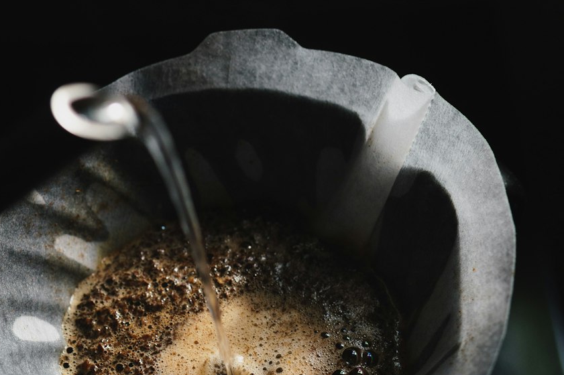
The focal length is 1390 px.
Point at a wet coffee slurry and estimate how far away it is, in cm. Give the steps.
Location: (274, 345)
Endpoints: (66, 348), (398, 366)
Size in pixels = sqrt((398 - 66)^2 + (366 - 348)^2) = 332 px
True size: about 7.9 cm
Distance = focal length * true size / size in pixels = 1390 * 7.9 / 332 = 33.1 cm
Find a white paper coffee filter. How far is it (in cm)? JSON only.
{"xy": [296, 163], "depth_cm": 33.8}
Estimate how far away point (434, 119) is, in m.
0.312
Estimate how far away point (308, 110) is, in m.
0.325
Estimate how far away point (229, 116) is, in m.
0.331
